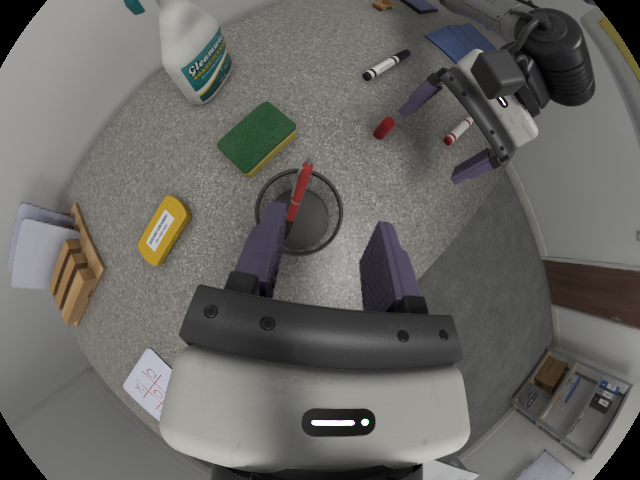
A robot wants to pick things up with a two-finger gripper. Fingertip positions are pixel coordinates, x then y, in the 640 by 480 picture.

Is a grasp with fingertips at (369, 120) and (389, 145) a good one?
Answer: Yes

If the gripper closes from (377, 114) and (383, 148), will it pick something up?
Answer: Yes

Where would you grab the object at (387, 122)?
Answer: [[370, 122], [391, 139]]

